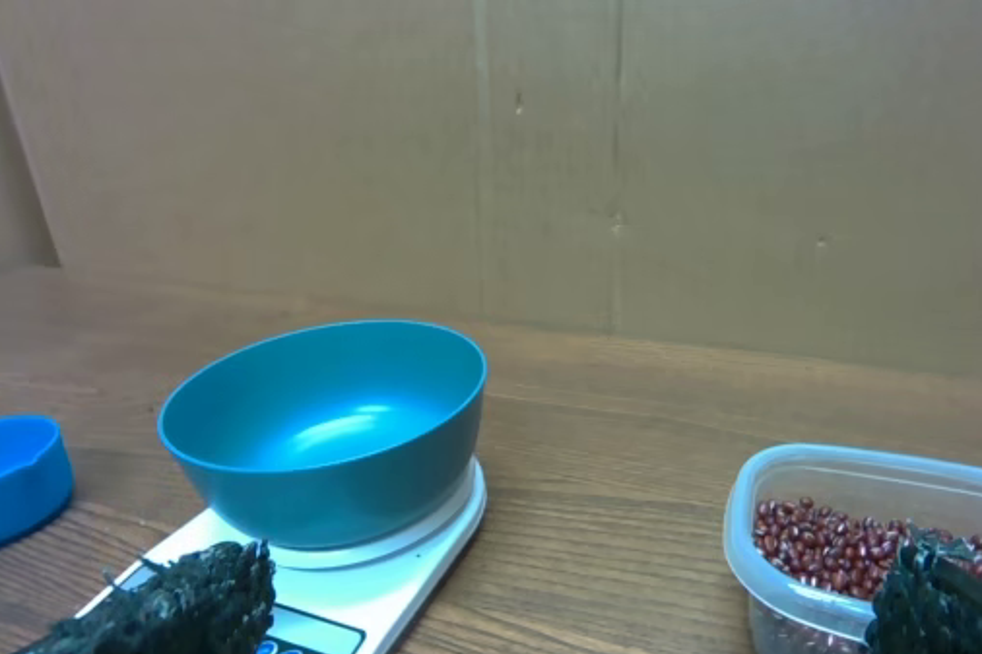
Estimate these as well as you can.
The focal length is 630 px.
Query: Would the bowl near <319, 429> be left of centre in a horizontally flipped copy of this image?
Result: no
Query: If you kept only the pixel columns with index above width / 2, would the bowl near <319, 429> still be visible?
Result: no
